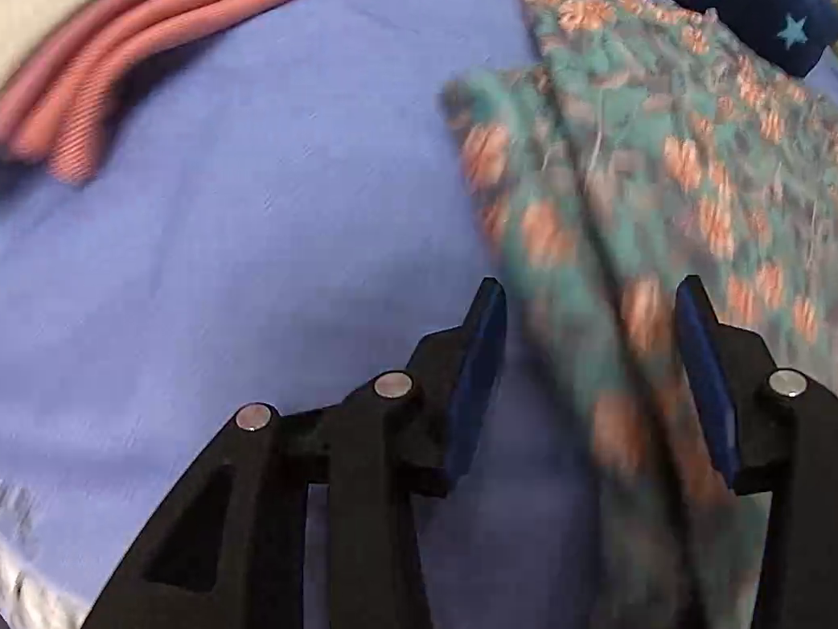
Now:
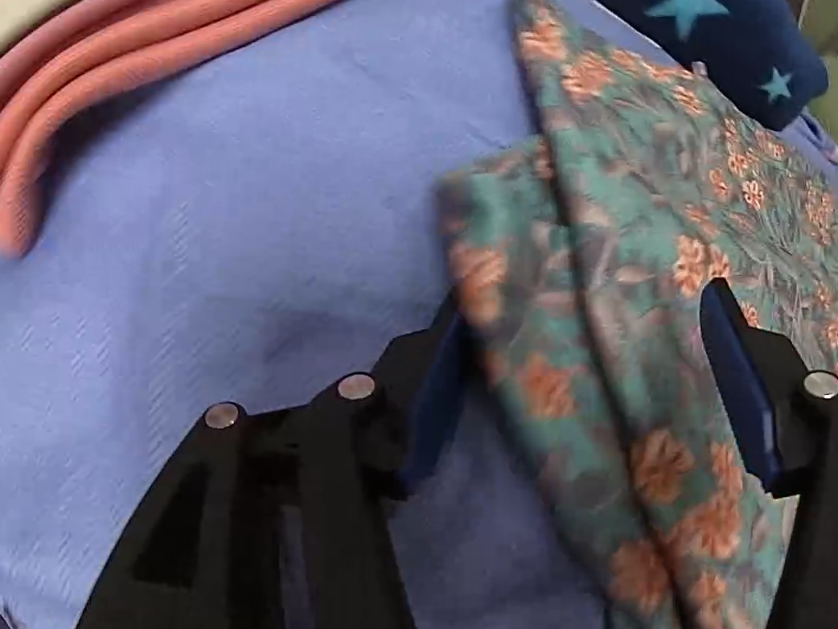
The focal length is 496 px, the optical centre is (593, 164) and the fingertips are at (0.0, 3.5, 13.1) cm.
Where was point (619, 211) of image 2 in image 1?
[609, 112]
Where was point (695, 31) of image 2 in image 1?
out of view
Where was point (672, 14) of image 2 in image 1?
out of view
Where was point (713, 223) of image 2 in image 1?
[715, 134]
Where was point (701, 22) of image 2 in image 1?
out of view
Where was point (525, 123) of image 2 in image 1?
[528, 52]
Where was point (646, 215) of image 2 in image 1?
[635, 116]
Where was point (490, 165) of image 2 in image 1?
[490, 71]
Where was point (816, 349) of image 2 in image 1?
out of view
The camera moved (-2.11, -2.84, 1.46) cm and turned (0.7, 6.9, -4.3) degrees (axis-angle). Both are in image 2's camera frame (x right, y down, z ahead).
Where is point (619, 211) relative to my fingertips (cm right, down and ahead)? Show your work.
Same point in image 1: (609, 112)
Lens distortion: small
Corrected for the turn = (609, 112) rotated by (-0.7, -6.9, 4.3) degrees = (553, 117)
Disparity in y = 117 - 211 = -94 px
Pixels from centre = 117 - 164 = -47 px
Depth = (focal length * move down - pixels from centre * move ahead) / disparity = (496 * (-2.84) - (-47) * 1.46) / (-94) = (-1408.64 - (-68.62)) / (-94) = -1340.02 / (-94) = 14.3 cm
Right of the camera = (x - centre x) * depth / focal length = (619 - 593) * 14.3 / 496 = 0.7 cm
Down from the camera = (y - centre y) * depth / focal length = (211 - 164) * 14.3 / 496 = 1.4 cm
From the fingertips = (right, down, depth) - fingertips = (0.7, 1.4, 14.3) - (0.0, 3.5, 13.1) = (0.7, -2.1, 1.2) cm
Between the fingers? no
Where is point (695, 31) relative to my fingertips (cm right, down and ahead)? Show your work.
Same point in image 1: out of view, so can't triangulate
Depth ≈ 33.9 cm
Right of the camera ≈ 7.2 cm
Down from the camera ≈ -9.5 cm
From the fingertips = (right, down, depth) - fingertips = (7.2, -9.5, 33.9) - (0.0, 3.5, 13.1) = (7.2, -13.0, 20.8) cm
Between the fingers? no
